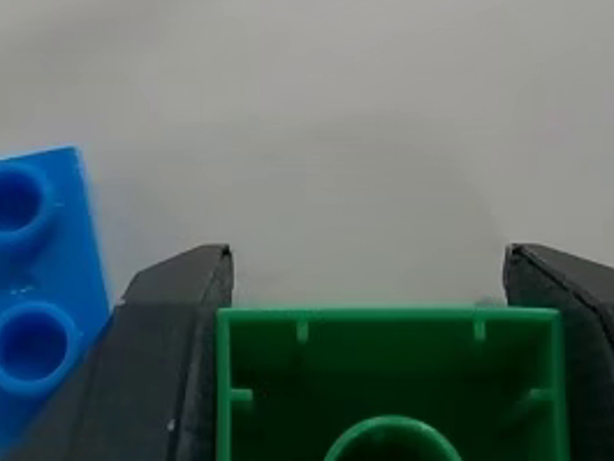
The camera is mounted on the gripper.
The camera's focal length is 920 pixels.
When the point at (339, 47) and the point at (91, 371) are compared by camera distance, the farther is the point at (339, 47).
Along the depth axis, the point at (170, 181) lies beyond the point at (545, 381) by 1.2 inches.
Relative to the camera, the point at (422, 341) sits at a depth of 3.3 inches.
